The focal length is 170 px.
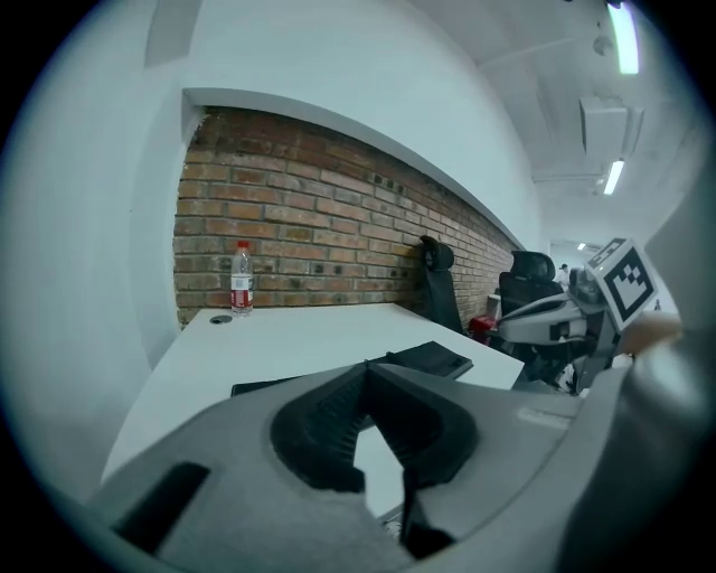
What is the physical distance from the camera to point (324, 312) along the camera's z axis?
596 mm

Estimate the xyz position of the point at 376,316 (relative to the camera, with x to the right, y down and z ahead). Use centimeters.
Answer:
(5.5, 12.0, 62.4)

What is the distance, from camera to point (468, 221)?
109.3cm

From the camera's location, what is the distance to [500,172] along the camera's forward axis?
1047 millimetres

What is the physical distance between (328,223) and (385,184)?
1.086ft

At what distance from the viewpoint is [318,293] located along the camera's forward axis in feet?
2.101

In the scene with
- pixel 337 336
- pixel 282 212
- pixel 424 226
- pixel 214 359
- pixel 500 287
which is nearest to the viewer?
pixel 214 359

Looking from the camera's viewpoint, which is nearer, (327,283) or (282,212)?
(282,212)

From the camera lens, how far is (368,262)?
727 mm

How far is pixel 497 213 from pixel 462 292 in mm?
701

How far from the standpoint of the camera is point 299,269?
587 millimetres

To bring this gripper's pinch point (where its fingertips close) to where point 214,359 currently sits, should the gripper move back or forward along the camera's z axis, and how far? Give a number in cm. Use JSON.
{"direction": "forward", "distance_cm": 14.0}

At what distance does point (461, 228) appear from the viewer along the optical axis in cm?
105.9

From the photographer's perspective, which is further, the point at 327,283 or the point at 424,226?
the point at 424,226

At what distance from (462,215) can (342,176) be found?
901 millimetres

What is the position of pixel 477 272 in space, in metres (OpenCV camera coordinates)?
(1.002, -0.101, 1.306)

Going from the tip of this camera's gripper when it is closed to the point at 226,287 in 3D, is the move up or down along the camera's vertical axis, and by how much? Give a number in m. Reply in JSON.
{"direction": "up", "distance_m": 0.044}

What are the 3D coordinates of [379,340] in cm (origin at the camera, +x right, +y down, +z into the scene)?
(4.9, 15.3, 44.1)

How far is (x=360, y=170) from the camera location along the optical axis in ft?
2.041

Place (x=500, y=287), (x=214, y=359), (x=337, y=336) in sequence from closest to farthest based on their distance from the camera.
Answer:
1. (x=214, y=359)
2. (x=337, y=336)
3. (x=500, y=287)

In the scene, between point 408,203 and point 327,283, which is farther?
point 408,203

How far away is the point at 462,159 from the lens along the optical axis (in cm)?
72.8

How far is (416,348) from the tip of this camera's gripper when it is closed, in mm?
300

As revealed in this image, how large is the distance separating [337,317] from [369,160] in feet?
2.147

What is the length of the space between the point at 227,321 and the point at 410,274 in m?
0.803

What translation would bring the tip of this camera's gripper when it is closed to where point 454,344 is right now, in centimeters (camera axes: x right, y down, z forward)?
(26.9, 12.6, 34.3)

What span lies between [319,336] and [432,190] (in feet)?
3.069
